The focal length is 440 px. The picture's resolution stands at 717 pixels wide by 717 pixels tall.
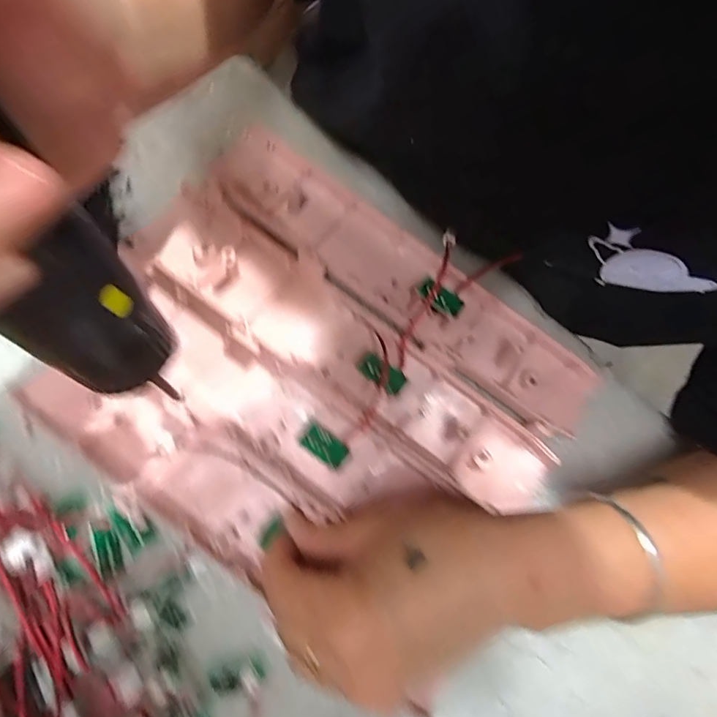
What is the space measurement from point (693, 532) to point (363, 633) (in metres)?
0.163

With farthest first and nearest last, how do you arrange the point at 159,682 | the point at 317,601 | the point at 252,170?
1. the point at 252,170
2. the point at 159,682
3. the point at 317,601

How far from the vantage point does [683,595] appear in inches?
8.18

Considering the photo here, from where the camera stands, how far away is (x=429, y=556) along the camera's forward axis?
0.184 m

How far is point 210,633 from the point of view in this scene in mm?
250

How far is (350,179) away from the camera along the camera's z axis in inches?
11.30

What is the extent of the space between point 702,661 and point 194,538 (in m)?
0.316

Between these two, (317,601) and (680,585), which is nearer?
(317,601)

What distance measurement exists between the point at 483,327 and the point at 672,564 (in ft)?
0.493

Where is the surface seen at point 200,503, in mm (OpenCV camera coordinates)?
(-86, 78, 250)

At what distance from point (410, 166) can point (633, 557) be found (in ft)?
0.885

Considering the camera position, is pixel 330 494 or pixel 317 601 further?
pixel 330 494

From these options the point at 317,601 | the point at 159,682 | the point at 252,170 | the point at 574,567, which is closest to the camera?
the point at 317,601

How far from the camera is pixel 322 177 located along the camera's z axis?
0.285 m

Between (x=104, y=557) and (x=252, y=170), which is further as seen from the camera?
(x=252, y=170)

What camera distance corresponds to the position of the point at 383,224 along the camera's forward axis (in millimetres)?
280

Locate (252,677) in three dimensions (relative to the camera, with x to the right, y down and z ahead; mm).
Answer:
(-54, 163, 241)

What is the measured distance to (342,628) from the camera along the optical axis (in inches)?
6.59

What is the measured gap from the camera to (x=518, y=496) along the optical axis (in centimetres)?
25.8

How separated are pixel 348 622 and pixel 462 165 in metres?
0.287

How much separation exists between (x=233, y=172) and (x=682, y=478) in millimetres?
312

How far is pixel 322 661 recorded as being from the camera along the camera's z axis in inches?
6.88

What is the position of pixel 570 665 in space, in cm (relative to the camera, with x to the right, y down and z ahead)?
(13.8, 19.7, 29.6)
